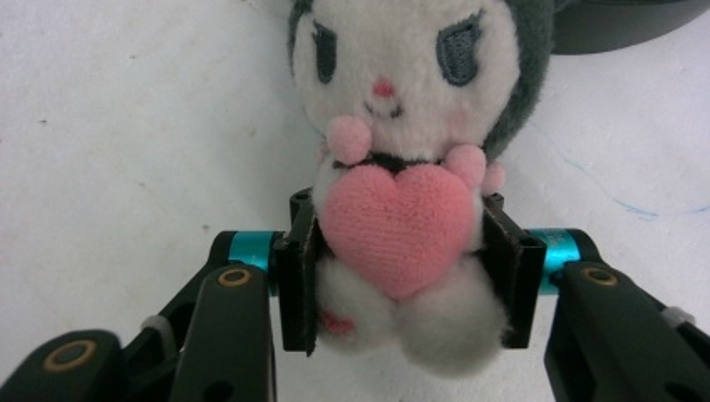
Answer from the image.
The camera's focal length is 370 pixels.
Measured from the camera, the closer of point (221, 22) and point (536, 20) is point (536, 20).
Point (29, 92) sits 12.5 centimeters from the camera.
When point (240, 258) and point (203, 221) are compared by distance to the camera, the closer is point (240, 258).
